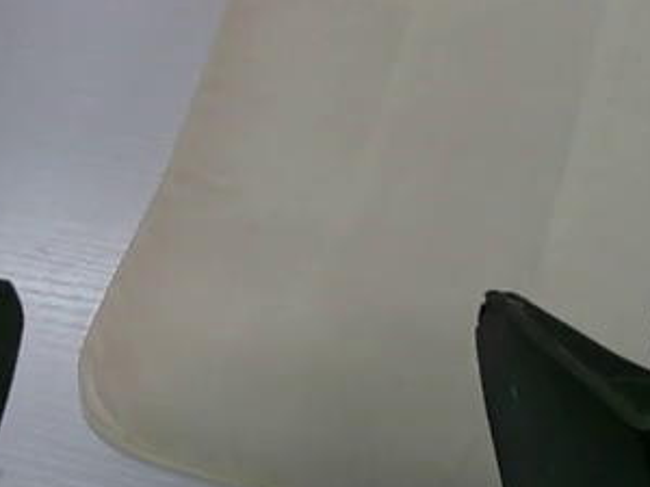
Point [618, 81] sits 293 mm from the camera.
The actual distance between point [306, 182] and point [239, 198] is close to 23 mm.
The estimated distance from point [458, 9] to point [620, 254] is 98 mm.
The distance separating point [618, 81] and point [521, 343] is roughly 190 mm.
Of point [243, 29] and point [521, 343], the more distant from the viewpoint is point [243, 29].
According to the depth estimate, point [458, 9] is 298 mm from the camera.
